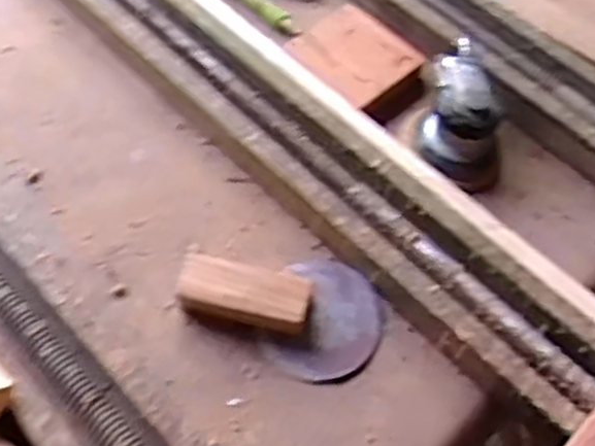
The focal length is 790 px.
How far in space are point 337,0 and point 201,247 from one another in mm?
402

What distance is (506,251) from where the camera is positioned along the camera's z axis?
78.1 centimetres

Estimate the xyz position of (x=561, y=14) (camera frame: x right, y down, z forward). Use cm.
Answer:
(33.9, -26.6, 98.4)

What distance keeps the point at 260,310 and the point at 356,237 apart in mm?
117

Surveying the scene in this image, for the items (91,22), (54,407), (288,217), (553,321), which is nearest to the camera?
(54,407)

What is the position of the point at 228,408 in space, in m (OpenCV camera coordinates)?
(-0.062, 0.166, 0.733)

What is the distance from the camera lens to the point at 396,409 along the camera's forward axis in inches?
28.93

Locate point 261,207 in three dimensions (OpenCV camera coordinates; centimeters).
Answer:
(-3.8, -1.7, 84.6)

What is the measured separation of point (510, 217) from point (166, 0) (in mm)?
485

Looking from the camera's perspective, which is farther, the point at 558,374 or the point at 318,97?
the point at 318,97

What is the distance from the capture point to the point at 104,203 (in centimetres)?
84.8

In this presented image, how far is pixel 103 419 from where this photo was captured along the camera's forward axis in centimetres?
68.8

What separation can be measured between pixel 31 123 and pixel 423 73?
0.466 metres

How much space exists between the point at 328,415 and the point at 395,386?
6.9cm

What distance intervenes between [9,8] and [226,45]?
335 mm

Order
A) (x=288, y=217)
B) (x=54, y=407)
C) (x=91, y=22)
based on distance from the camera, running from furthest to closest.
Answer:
(x=91, y=22) > (x=288, y=217) > (x=54, y=407)

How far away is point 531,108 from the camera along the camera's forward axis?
0.899 m

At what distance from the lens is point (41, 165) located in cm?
86.9

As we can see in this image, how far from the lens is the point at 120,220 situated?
0.832 metres

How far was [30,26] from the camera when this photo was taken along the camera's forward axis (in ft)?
3.291

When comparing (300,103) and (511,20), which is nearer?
(300,103)

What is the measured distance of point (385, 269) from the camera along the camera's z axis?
0.763 metres

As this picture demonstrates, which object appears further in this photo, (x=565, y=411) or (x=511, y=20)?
(x=511, y=20)
